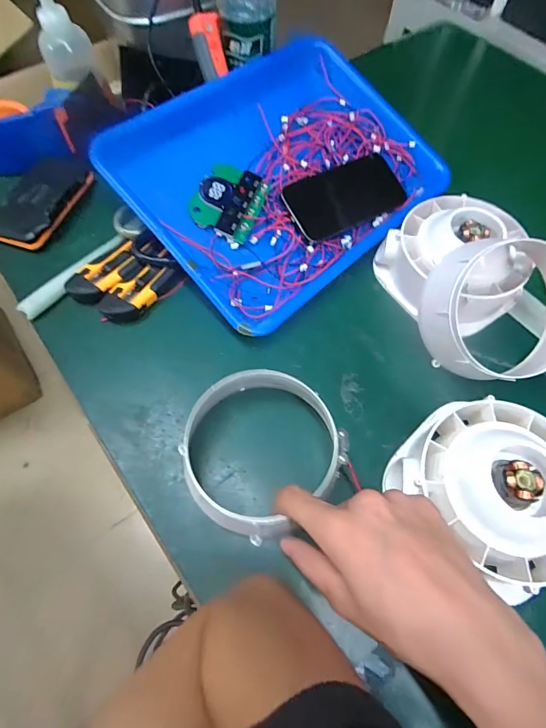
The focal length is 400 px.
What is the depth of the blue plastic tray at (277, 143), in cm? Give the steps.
Endpoints: (163, 246), (366, 79)
Actual size: about 29.0 cm
Size in pixels = sqrt((366 - 163)^2 + (246 - 79)^2) = 263 px
Distance from the camera = focal length * actual size / size in pixels = 400 * 29.0 / 263 = 44.1 cm
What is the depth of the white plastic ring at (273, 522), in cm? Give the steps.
Endpoints: (197, 506), (319, 396)
Actual size: about 12.2 cm
Size in pixels = sqrt((319 - 197)^2 + (506 - 396)^2) = 164 px
Distance from the camera = focal length * actual size / size in pixels = 400 * 12.2 / 164 = 29.8 cm
